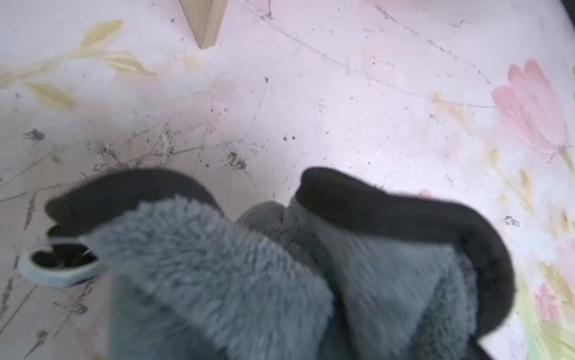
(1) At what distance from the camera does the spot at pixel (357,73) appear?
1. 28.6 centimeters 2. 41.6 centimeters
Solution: 1. 28.6 centimeters
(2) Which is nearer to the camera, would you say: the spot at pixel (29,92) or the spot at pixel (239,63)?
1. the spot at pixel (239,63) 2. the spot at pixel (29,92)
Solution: 2. the spot at pixel (29,92)
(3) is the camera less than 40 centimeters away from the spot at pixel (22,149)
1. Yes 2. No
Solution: 1. Yes
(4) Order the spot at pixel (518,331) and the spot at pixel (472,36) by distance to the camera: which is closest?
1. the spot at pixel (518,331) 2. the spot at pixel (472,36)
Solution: 1. the spot at pixel (518,331)
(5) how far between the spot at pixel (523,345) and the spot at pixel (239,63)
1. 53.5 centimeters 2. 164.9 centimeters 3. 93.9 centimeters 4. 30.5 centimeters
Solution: 4. 30.5 centimeters
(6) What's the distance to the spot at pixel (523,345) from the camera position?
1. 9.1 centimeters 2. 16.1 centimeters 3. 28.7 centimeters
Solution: 3. 28.7 centimeters
